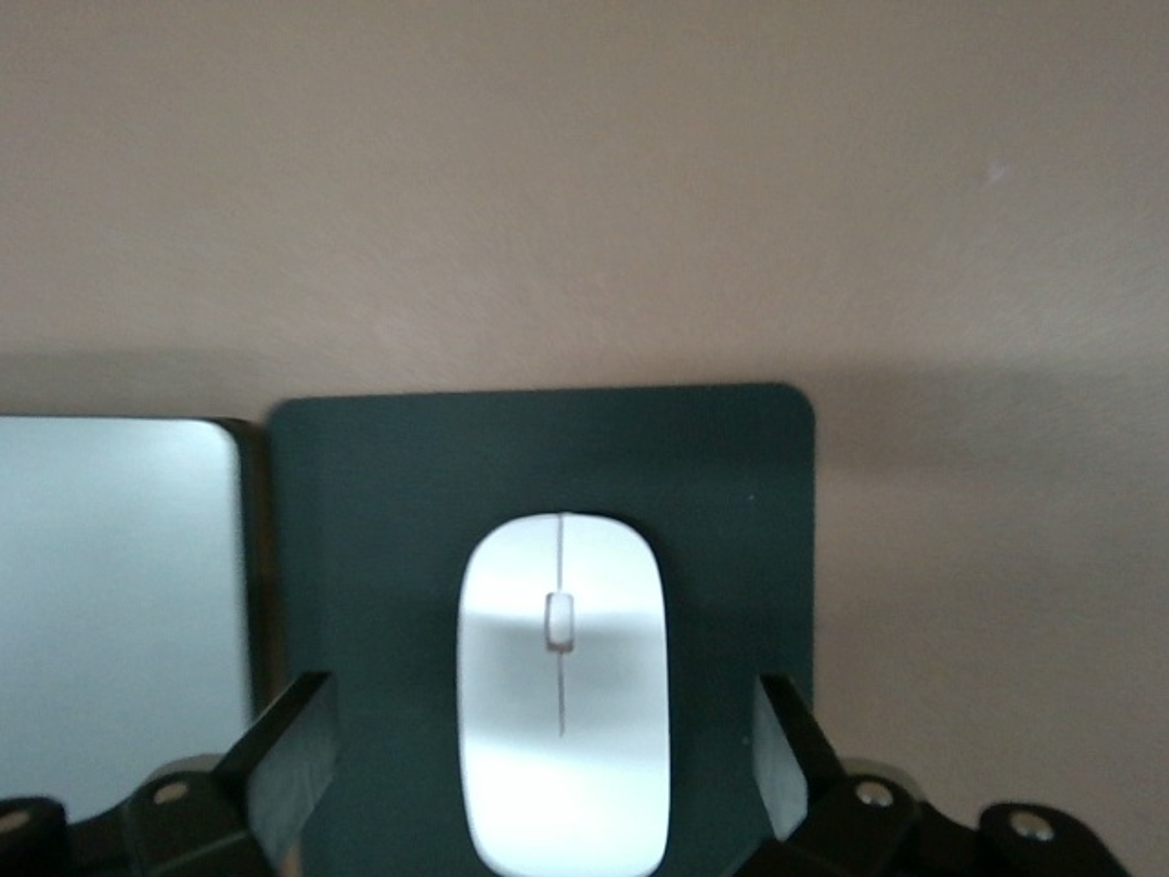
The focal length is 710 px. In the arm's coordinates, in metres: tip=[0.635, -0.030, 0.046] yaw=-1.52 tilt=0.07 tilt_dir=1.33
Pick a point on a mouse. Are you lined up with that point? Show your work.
Mouse: at (561, 686)
Going straight down, the gripper lands at: (559, 666)
Error right in the picture: about 0.000 m
Error up in the picture: about -0.006 m
Picture right, in the arm's axes = (cos(yaw), sin(yaw)) = (cos(-1.52), sin(-1.52)) = (0.051, -0.999)
Picture up, in the arm's axes = (-sin(yaw), cos(yaw)) = (0.999, 0.051)
Move = error right * picture right + error up * picture up = 0.000 * (0.051, -0.999) + (-0.006) * (0.999, 0.051) = (-0.006, 0.000) m
Target = tip + move = (0.635, -0.030) + (-0.006, 0.000) = (0.629, -0.030) m
Length of the move = sqrt((-0.006)^2 + 0.000^2) = 0.006 m
Lined up (within 0.02 m)? 0.006 < 0.02, so yes
